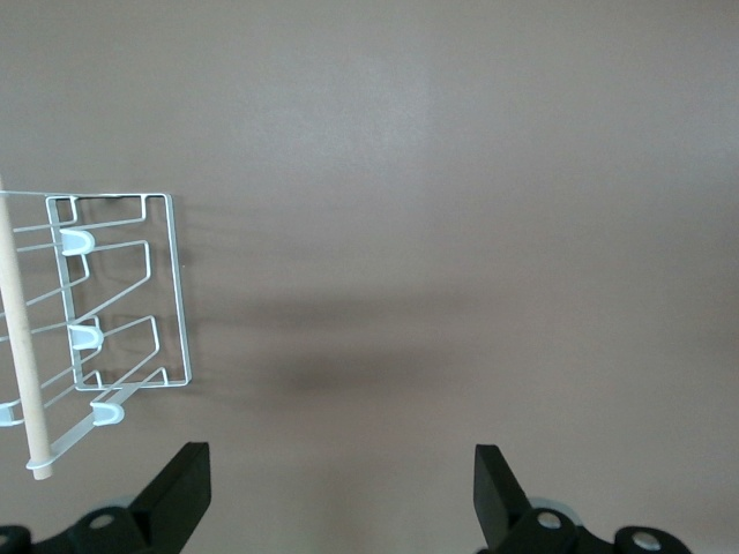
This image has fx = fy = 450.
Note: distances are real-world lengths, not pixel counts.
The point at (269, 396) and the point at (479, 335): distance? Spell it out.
Twenty-seven centimetres.
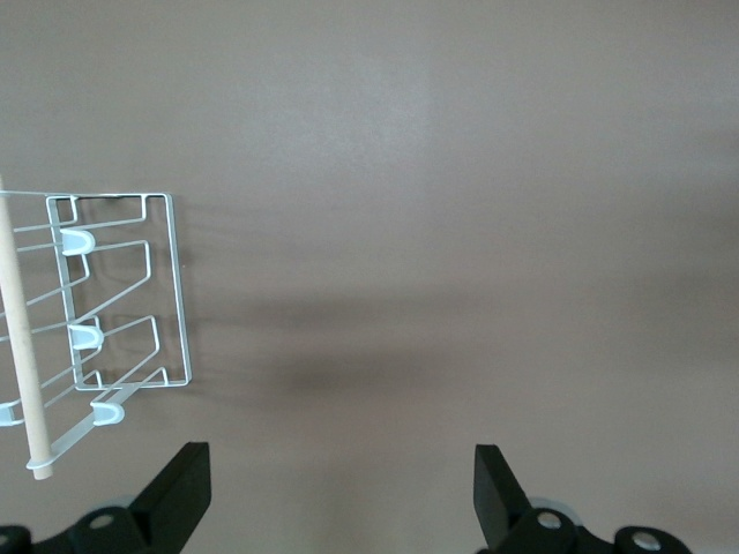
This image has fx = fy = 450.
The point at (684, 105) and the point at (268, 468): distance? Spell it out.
Sixty-five centimetres.
